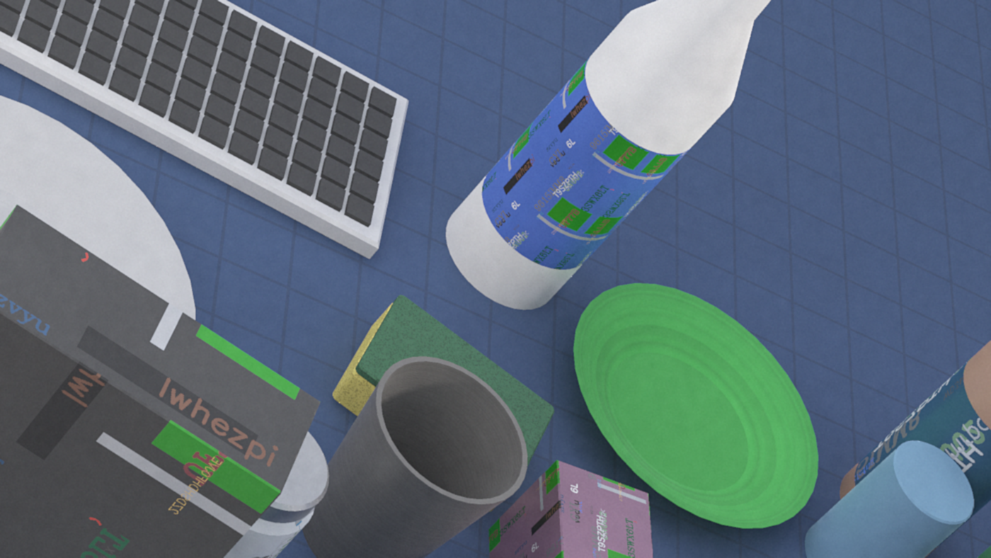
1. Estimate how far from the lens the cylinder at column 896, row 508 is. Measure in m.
Approximately 1.96 m.
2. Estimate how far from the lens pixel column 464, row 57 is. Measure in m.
Approximately 2.13 m.
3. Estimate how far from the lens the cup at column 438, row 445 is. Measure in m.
Approximately 1.82 m.
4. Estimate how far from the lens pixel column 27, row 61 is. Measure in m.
Approximately 1.89 m.
